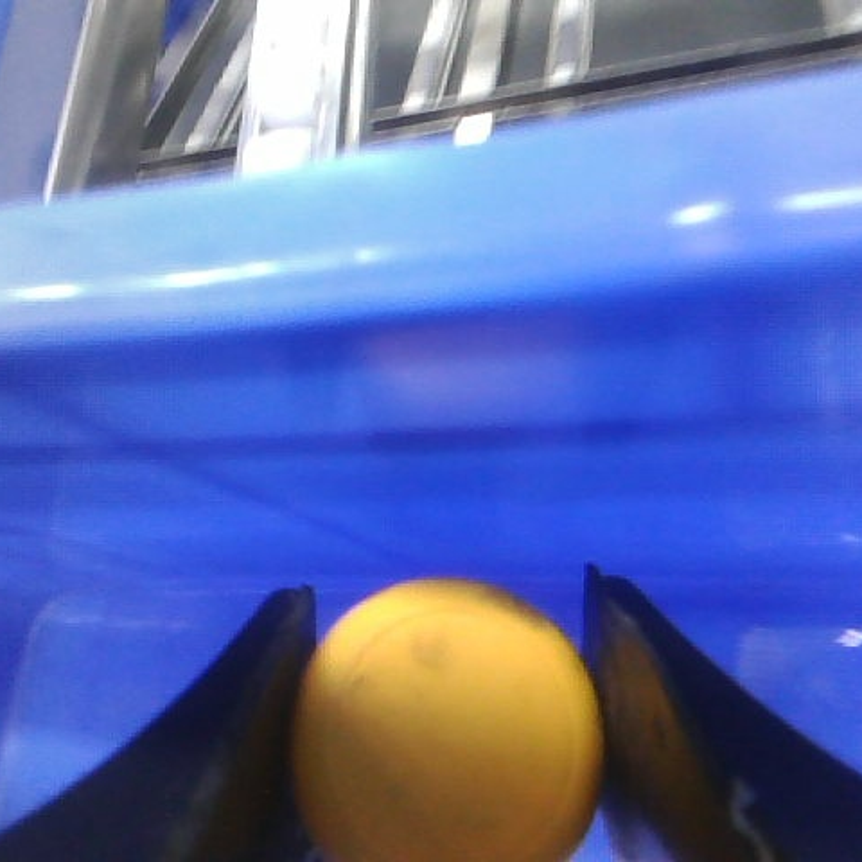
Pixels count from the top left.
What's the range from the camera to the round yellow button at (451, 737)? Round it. 9 cm
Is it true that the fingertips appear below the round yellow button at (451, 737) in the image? no
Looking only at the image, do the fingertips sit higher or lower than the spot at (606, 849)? higher
